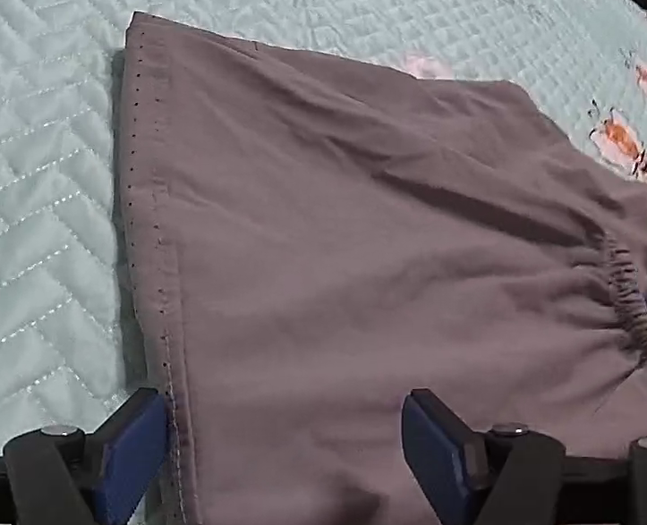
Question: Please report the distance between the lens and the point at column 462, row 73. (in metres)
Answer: Its depth is about 0.436 metres.

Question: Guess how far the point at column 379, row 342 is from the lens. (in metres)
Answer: I'd say 0.211 metres.

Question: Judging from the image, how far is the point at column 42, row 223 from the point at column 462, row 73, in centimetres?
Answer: Estimated: 32.4 centimetres.

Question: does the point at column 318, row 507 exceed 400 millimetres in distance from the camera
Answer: Nope

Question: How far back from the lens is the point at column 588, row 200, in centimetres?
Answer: 40.2 centimetres from the camera.

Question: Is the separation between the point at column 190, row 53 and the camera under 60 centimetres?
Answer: Yep

